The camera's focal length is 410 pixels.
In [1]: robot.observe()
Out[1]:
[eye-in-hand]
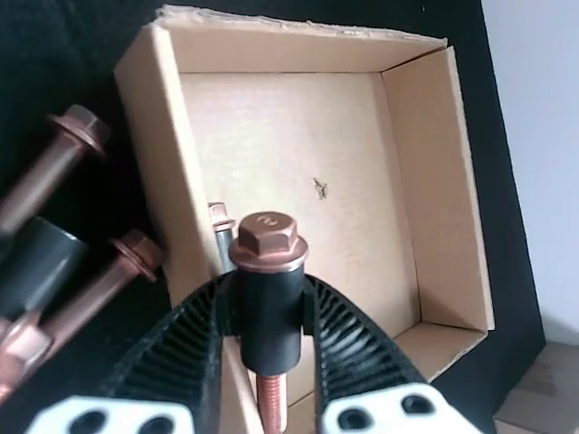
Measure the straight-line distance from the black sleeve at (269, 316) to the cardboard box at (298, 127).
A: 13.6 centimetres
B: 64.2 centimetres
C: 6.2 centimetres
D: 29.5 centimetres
A
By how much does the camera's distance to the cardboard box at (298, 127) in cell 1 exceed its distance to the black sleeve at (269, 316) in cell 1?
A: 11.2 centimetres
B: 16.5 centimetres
A
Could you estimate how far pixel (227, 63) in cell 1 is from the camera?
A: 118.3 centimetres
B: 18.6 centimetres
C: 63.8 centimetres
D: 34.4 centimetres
B
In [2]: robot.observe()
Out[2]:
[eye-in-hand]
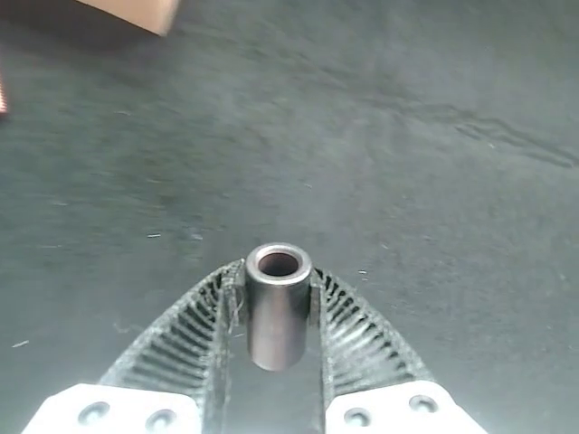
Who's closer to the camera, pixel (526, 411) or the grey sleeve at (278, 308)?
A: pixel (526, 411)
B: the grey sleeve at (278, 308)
B
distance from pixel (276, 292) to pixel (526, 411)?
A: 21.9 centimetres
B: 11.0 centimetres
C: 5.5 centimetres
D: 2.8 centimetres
A
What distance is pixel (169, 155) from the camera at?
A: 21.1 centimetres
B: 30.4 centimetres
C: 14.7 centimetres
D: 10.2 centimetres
A
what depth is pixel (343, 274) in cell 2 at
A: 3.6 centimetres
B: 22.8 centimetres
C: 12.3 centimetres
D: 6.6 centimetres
B
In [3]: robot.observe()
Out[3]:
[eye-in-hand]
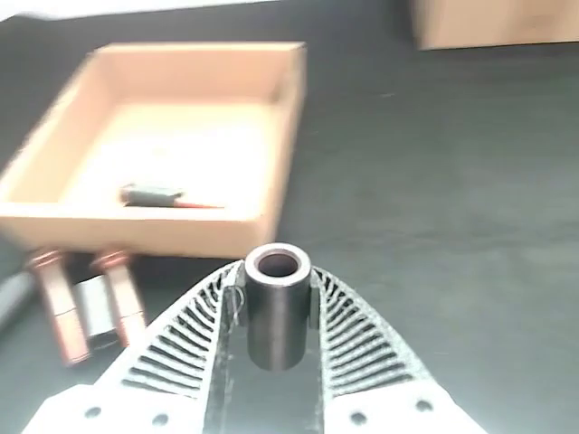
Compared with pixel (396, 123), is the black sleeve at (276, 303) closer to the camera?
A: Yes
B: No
A
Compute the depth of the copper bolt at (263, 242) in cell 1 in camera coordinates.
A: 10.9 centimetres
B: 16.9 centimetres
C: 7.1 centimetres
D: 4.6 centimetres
A
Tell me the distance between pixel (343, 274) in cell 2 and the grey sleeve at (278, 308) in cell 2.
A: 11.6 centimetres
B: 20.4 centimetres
A
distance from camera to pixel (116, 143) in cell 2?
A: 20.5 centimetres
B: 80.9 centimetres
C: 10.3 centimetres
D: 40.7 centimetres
A
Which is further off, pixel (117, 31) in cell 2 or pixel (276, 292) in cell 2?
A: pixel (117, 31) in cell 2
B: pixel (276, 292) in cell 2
A
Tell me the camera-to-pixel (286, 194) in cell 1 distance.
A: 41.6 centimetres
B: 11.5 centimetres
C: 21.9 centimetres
C
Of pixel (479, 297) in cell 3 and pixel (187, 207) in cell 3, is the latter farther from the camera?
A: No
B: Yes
B
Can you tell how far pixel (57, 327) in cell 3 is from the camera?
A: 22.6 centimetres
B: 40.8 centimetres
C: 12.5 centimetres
A
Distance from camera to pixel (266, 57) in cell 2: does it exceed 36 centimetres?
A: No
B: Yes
A
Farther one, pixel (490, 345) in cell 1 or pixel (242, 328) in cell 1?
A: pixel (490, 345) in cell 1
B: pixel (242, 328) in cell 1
A
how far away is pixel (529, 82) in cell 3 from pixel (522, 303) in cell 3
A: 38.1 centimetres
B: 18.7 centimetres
B
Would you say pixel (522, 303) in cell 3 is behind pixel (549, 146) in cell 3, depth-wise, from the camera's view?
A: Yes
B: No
B
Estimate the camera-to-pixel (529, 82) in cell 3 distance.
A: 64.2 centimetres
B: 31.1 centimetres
B
